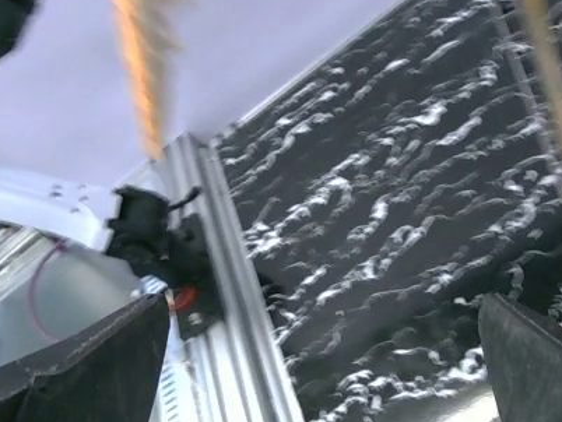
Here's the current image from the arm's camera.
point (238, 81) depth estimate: 93.8cm.
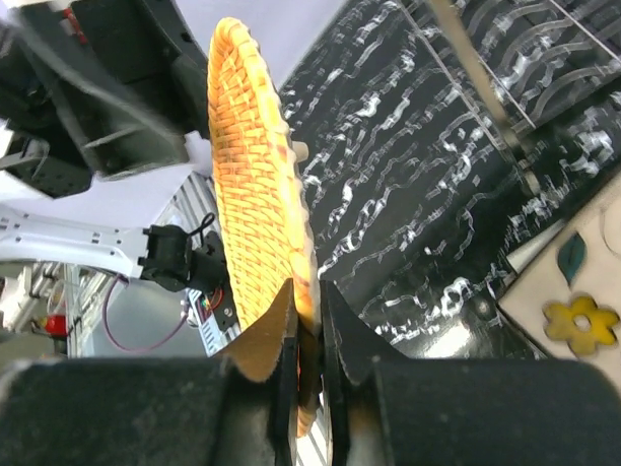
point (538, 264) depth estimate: 32.2cm.
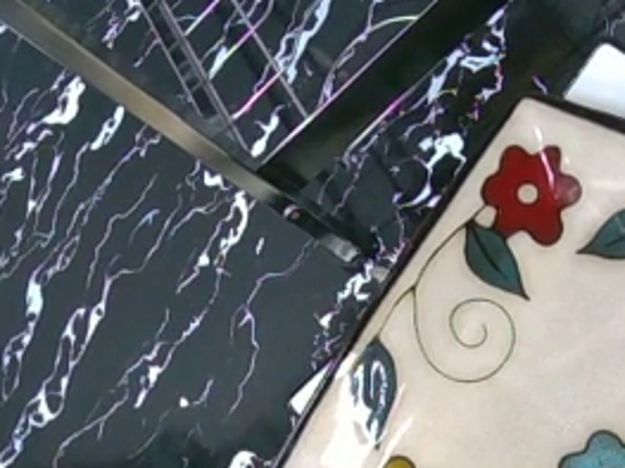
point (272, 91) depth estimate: 55.6cm.
